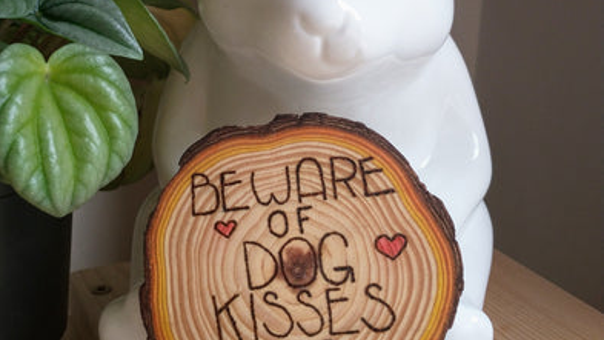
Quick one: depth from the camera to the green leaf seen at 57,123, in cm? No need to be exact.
36 cm
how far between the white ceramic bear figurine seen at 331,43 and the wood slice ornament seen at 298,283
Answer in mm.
77 mm
